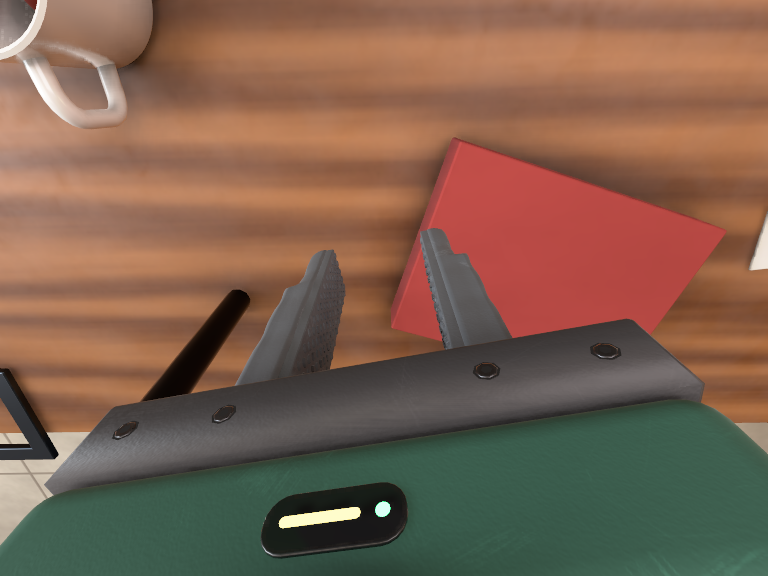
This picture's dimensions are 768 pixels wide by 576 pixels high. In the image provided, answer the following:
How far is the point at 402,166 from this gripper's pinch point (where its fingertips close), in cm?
14.3

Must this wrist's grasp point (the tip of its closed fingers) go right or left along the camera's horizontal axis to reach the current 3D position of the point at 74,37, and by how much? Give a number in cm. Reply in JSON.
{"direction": "left", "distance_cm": 16.5}

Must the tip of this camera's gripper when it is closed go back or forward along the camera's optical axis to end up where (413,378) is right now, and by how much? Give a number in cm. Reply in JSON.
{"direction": "back", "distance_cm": 11.5}

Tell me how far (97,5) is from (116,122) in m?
0.064

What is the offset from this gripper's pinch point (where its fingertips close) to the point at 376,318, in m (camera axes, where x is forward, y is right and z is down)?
(0.177, -0.006, 0.042)

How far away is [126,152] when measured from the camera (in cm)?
29.6

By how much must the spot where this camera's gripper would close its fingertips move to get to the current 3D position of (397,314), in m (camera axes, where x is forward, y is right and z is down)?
(0.135, 0.013, 0.035)

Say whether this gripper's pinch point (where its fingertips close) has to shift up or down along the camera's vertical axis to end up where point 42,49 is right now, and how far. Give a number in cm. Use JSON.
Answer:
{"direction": "up", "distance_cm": 11.0}

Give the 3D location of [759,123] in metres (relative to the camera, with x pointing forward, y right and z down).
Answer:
(0.284, 0.284, -0.125)

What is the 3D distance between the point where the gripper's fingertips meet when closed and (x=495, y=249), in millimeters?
141

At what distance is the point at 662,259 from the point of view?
0.297 metres

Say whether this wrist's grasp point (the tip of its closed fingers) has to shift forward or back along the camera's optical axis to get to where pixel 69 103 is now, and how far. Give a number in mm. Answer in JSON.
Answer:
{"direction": "forward", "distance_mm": 25}

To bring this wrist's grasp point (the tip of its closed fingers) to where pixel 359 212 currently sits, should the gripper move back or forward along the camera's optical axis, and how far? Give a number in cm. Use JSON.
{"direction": "forward", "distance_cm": 13.1}

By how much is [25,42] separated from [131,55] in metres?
0.083

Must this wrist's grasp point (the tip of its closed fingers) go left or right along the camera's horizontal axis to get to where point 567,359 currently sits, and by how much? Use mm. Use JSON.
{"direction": "right", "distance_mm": 33}

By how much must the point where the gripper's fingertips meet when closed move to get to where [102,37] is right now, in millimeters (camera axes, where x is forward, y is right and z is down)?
(34, -163, -134)

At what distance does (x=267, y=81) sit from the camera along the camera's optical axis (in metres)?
0.273

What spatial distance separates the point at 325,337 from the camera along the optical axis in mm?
136

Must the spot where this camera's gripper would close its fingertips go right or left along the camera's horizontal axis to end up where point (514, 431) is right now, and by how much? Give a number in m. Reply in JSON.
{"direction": "right", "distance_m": 0.020}

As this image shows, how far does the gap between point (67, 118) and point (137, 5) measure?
0.088 metres
